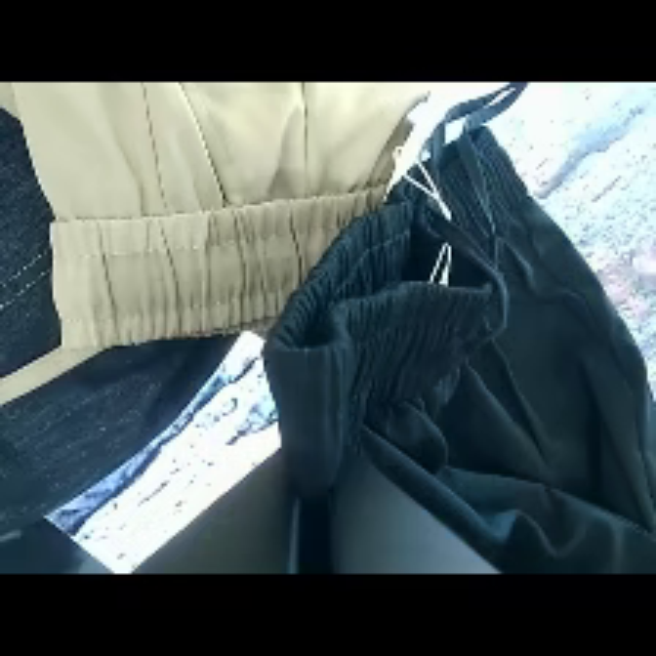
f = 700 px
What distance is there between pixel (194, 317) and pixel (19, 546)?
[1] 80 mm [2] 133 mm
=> 2
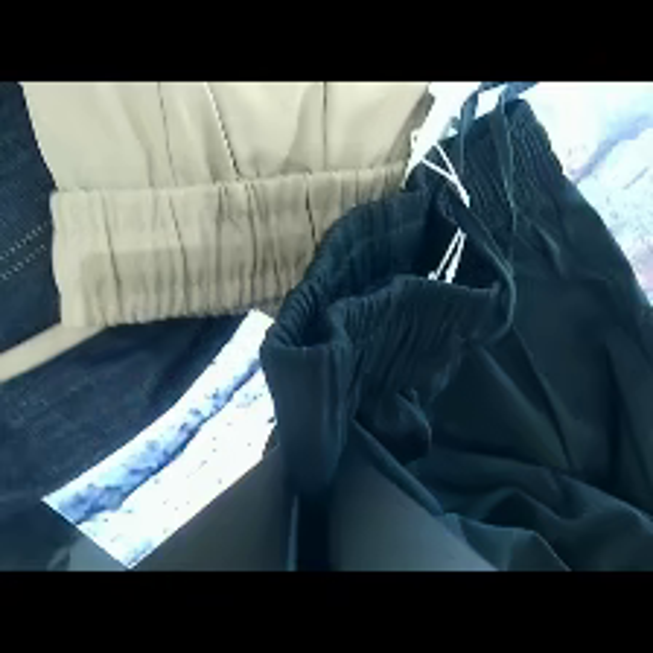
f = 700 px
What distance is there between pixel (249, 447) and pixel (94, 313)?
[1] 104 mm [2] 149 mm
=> 1
